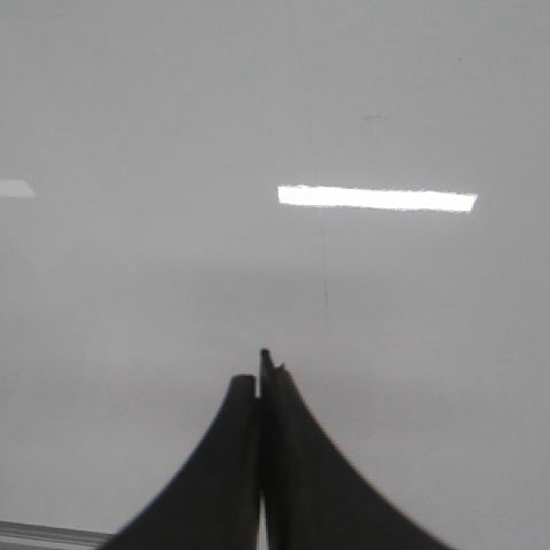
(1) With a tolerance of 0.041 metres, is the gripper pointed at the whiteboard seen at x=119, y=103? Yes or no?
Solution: No
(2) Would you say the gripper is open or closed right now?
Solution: The gripper looks closed or very nearly so, with its dark fingertips close together.
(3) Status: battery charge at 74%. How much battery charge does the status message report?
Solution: The battery charge is reported as 74%.
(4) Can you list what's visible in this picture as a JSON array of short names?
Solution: ["dark gripper fingers", "plain pale grey surface", "bright white strip", "smaller pale strip at the left edge", "thin dark line", "grey edging at the lower left"]
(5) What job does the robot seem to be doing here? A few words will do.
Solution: Unclear, perhaps approaching a blank surface
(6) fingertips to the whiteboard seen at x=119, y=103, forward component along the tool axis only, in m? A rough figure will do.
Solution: 0.23 metres
